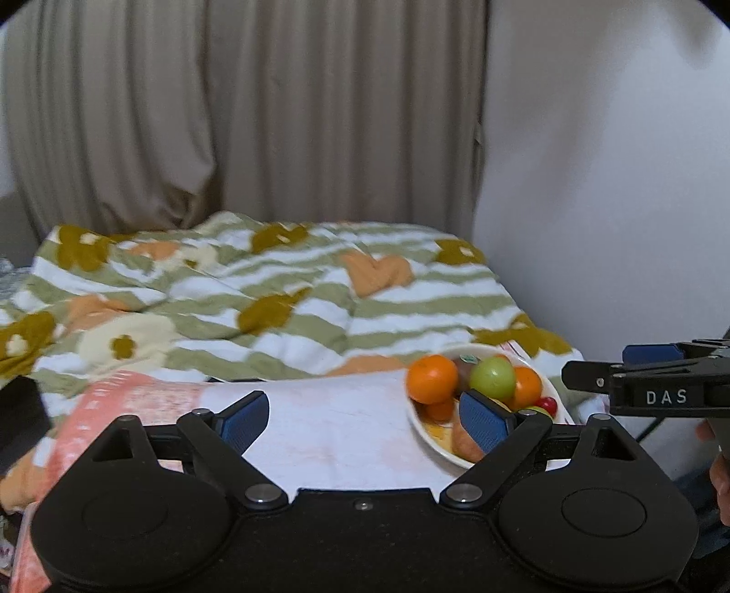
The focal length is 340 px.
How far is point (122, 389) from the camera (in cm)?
37.9
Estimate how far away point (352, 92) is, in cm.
110.8
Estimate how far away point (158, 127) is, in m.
0.953
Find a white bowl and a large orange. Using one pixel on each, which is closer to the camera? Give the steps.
White bowl: pixel (477, 349), depth ≈ 44.8 cm
Large orange: pixel (432, 377), depth ≈ 35.2 cm
Comparison: 35.2 < 44.8
Closer: large orange
